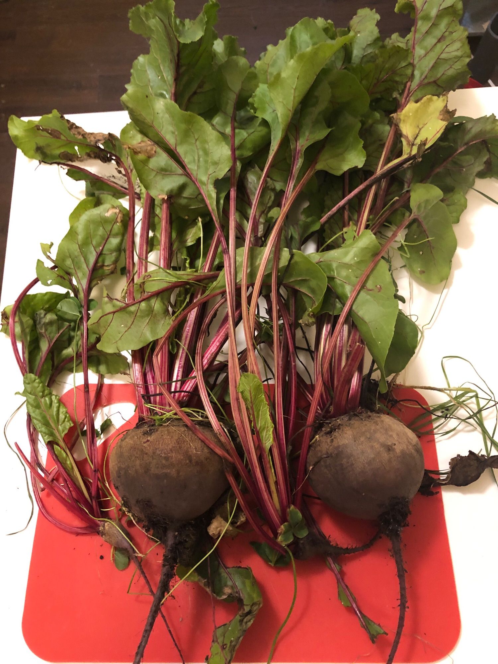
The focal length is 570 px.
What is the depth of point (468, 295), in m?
0.492
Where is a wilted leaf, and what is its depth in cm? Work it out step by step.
Pixel: (181, 138)
Edges: (128, 88), (222, 176)
Apparent size = sqrt((222 - 128)**2 + (176 - 88)**2) = 129 px
Physical size ~ 9.3 cm
Distance from the camera = focal length * physical size / apparent size = 570 * 9.3 / 129 = 41.1 cm
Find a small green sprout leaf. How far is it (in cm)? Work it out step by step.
Pixel: (257, 407)
Edges: (245, 373), (269, 451)
Apparent size = sqrt((269 - 245)**2 + (451 - 373)**2) = 82 px
Physical size ~ 5.4 cm
Distance from the camera = focal length * physical size / apparent size = 570 * 5.4 / 82 = 37.5 cm
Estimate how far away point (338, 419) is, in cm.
42.0
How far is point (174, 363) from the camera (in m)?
0.447
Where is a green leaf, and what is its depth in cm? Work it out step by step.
Pixel: (369, 296)
Edges: (345, 242), (382, 371)
Apparent size = sqrt((382 - 345)**2 + (371 - 242)**2) = 134 px
Physical size ~ 9.6 cm
Distance from the camera = focal length * physical size / apparent size = 570 * 9.6 / 134 = 40.8 cm
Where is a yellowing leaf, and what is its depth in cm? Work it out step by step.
Pixel: (422, 123)
Edges: (403, 155), (447, 95)
Apparent size = sqrt((447 - 403)**2 + (155 - 95)**2) = 74 px
Physical size ~ 5.3 cm
Distance from the camera = focal length * physical size / apparent size = 570 * 5.3 / 74 = 40.8 cm
